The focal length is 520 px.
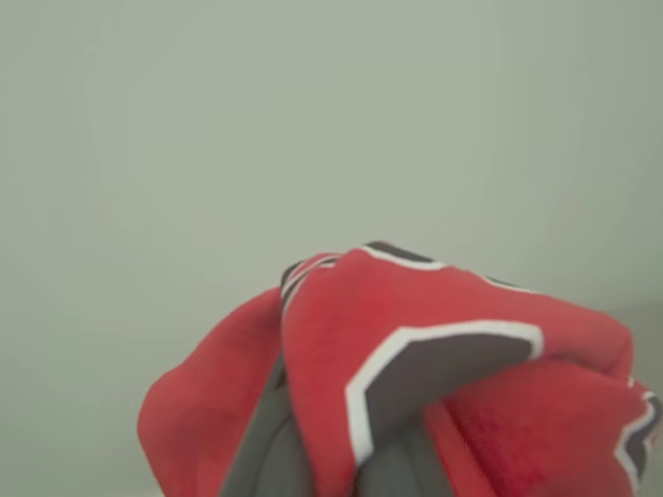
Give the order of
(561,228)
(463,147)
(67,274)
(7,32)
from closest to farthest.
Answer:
(7,32) < (67,274) < (463,147) < (561,228)

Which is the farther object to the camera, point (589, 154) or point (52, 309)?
point (589, 154)

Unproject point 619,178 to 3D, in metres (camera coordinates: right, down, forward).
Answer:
(0.471, -0.115, 0.840)

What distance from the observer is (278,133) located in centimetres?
68.9

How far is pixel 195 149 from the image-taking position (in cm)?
67.1

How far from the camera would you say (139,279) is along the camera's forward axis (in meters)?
0.702

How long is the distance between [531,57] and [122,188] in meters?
0.592

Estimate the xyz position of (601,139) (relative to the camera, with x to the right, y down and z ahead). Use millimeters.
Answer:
(423, -171, 807)

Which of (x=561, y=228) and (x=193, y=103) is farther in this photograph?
(x=561, y=228)

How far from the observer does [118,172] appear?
0.657m

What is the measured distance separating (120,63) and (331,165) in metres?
0.292

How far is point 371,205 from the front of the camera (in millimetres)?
751

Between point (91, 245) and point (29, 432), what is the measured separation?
0.298m

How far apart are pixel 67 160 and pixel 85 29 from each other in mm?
157

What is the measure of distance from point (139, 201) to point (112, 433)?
0.357 meters

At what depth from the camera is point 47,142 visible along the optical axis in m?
0.626

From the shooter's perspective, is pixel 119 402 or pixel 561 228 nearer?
pixel 119 402

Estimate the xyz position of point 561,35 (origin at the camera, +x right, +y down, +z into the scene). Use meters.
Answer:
(0.327, -0.304, 0.732)

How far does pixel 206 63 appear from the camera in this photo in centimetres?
64.4

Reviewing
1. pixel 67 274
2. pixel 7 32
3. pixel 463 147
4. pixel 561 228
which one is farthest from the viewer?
pixel 561 228

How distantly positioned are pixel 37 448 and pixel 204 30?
2.066ft

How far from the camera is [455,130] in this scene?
74.4cm

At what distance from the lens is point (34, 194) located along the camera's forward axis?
63.8 cm
